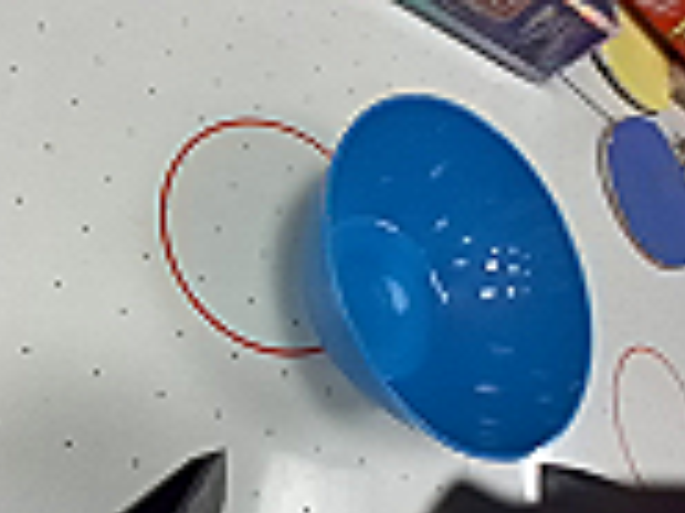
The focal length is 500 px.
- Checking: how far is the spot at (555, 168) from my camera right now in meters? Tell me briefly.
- The camera depth at the spot at (555, 168) is 0.442 meters.
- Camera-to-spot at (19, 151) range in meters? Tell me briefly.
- The spot at (19, 151) sits 0.187 meters from the camera.
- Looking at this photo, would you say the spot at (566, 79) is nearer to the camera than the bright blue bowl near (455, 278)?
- no
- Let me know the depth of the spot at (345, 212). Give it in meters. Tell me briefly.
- The spot at (345, 212) is at a depth of 0.270 meters.
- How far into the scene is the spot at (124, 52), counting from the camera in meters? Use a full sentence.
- Measured from the camera, the spot at (124, 52) is 0.227 meters away.
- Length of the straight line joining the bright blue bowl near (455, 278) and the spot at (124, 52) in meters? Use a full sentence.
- From the bright blue bowl near (455, 278) to the spot at (124, 52) it is 0.209 meters.
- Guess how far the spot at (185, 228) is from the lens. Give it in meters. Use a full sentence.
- The camera is separated from the spot at (185, 228) by 0.219 meters.
